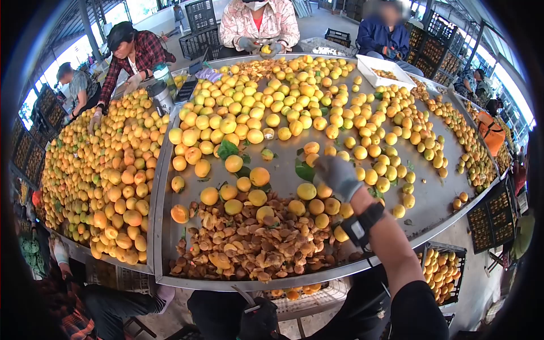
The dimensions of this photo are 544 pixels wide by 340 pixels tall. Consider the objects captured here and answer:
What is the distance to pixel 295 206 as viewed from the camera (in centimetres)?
43.4

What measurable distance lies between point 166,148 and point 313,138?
0.525m

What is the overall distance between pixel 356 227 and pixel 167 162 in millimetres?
546

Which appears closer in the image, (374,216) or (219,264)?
(374,216)

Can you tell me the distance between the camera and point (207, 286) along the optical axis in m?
0.324

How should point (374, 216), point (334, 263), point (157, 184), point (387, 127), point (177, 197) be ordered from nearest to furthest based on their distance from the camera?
1. point (374, 216)
2. point (334, 263)
3. point (157, 184)
4. point (177, 197)
5. point (387, 127)

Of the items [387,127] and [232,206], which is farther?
[387,127]

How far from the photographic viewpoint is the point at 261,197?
17.78 inches

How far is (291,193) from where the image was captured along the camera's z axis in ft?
1.613

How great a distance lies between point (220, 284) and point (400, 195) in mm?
614

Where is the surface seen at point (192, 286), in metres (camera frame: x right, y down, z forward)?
(-0.202, 0.285, 0.319)

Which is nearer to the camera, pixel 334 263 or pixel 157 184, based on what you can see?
pixel 334 263

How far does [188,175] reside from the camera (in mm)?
524

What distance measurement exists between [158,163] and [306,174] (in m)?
0.477

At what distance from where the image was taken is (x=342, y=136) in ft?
1.993

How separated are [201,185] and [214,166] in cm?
8.0

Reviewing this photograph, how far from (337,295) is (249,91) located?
34.89 inches

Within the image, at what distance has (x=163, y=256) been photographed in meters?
0.357

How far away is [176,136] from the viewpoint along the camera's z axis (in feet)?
1.615

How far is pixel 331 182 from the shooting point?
36.5 centimetres

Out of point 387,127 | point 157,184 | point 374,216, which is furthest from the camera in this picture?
point 387,127

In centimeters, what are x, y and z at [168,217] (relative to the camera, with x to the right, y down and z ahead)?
(-31.3, 14.0, 42.8)

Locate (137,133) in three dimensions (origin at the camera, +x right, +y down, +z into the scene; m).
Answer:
(-0.539, -0.144, 0.516)
